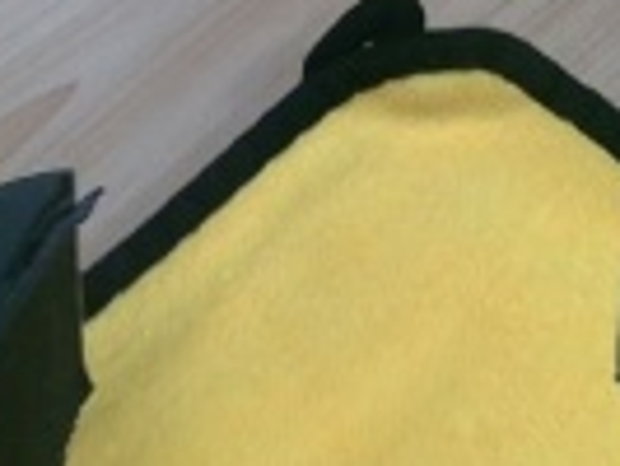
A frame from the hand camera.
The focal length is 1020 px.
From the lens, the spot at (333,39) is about 251 mm away.
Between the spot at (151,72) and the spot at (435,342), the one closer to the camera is the spot at (435,342).
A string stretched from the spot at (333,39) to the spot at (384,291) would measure 68 mm.
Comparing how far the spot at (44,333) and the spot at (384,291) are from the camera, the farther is the spot at (384,291).
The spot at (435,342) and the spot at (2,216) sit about 144 mm from each other.
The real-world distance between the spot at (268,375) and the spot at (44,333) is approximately 131 mm.
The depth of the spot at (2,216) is 86 mm.
